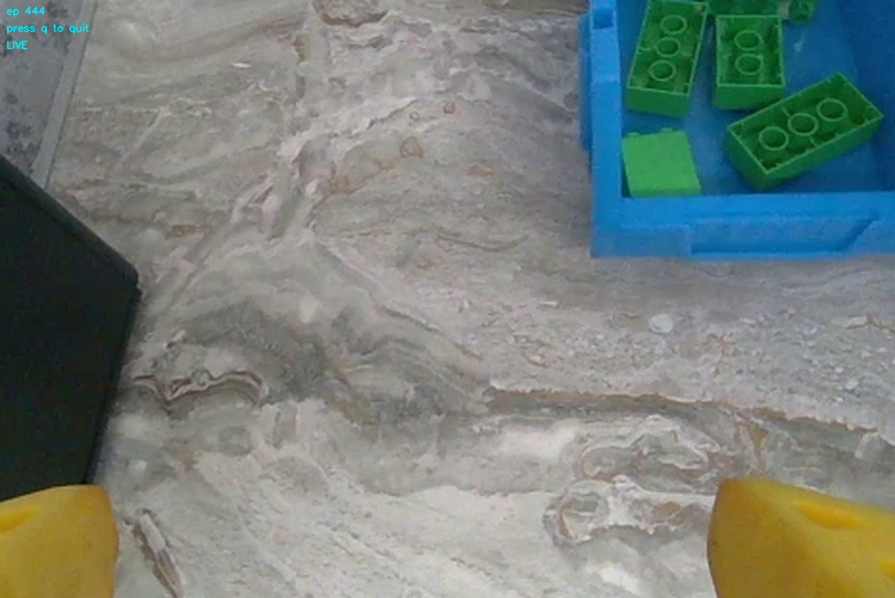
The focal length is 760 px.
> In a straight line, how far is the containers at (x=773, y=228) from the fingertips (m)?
0.277
